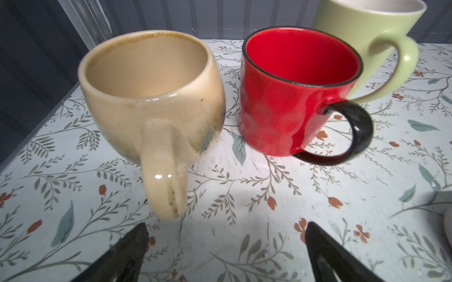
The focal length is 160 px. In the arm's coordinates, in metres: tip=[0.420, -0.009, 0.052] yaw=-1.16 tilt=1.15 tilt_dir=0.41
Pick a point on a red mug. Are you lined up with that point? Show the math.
Red mug: at (302, 68)
Spot straight below the gripper: (225, 244)
Offset right in the picture ≈ 0.081 m
Offset up in the picture ≈ 0.136 m
Picture right, in the arm's axes = (cos(yaw), sin(yaw)) = (cos(-1.16), sin(-1.16)) = (0.399, -0.917)
Picture up, in the arm's axes = (-sin(yaw), cos(yaw)) = (0.917, 0.399)
Move = offset right × picture right + offset up × picture up = 0.081 × (0.399, -0.917) + 0.136 × (0.917, 0.399) = (0.157, -0.020) m
Target = tip + move = (0.420, -0.009) + (0.157, -0.020) = (0.577, -0.029) m
Length of the move = √(0.157² + (-0.020)²) = 0.158 m
Lined up (within 0.02 m)? 0.158 ≥ 0.02, so no
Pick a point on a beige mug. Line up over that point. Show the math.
Beige mug: at (149, 77)
Spot straight below the gripper: (225, 244)
Offset right in the picture ≈ -0.071 m
Offset up in the picture ≈ 0.120 m
Picture right, in the arm's axes = (cos(yaw), sin(yaw)) = (cos(-1.16), sin(-1.16)) = (0.399, -0.917)
Picture up, in the arm's axes = (-sin(yaw), cos(yaw)) = (0.917, 0.399)
Move = offset right × picture right + offset up × picture up = -0.071 × (0.399, -0.917) + 0.120 × (0.917, 0.399) = (0.082, 0.113) m
Target = tip + move = (0.420, -0.009) + (0.082, 0.113) = (0.502, 0.104) m
Length of the move = √(0.082² + 0.113²) = 0.140 m
Already lined up (within 0.02 m)? 0.140 ≥ 0.02, so no
